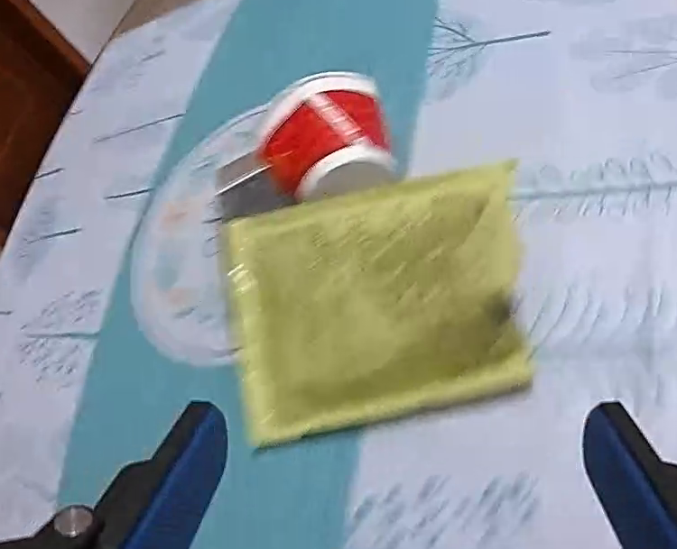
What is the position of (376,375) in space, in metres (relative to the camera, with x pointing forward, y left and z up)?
(0.245, -0.017, -0.045)

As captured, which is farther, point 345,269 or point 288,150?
point 288,150

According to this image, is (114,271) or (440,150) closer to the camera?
(440,150)

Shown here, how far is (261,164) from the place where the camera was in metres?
0.34

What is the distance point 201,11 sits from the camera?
55.9 cm

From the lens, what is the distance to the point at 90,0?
85.33 inches

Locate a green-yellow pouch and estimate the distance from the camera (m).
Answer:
(380, 301), 0.238 m

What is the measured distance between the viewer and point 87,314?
404mm

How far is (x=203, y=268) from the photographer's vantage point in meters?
0.36

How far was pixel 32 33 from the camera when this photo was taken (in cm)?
193.3

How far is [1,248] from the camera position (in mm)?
1842

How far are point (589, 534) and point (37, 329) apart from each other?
0.44m

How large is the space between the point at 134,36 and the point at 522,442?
2.102 ft

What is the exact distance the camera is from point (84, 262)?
17.22 inches

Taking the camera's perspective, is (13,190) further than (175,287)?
Yes

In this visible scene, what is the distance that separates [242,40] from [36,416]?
37.4cm

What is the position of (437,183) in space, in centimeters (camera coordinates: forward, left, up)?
(23.8, -4.3, 4.0)

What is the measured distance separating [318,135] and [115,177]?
0.886 ft

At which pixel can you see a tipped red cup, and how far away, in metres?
(331, 135), 0.282 metres
